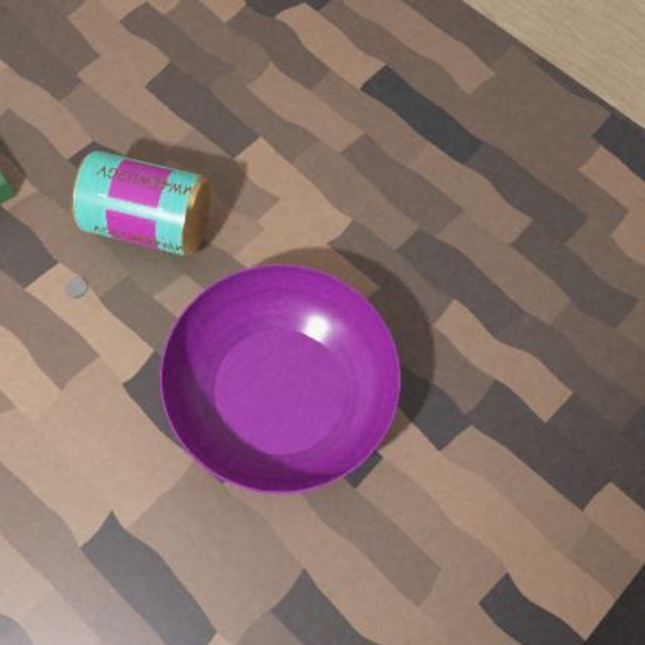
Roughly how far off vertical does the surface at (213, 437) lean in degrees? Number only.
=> 54
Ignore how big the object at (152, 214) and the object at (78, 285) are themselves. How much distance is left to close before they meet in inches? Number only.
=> 1.8
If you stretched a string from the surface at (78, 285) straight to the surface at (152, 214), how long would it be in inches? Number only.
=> 4.2
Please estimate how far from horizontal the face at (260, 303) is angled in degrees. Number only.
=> 41
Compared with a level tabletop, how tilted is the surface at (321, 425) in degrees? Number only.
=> 0
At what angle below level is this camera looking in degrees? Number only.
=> 67
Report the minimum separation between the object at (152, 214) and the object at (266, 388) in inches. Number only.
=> 2.1
